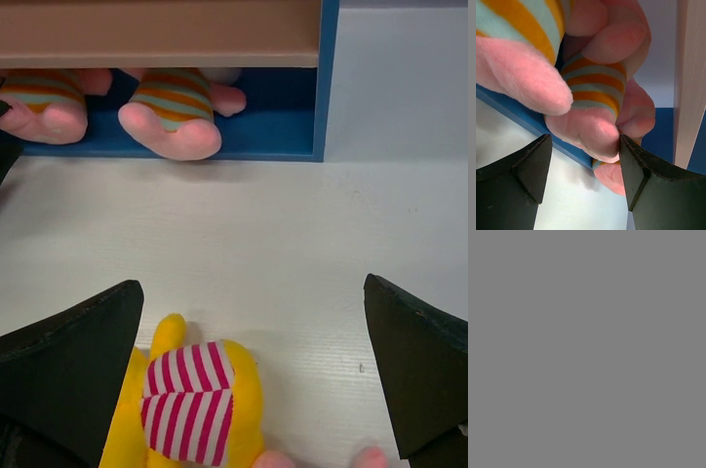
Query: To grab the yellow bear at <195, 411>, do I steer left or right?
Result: left
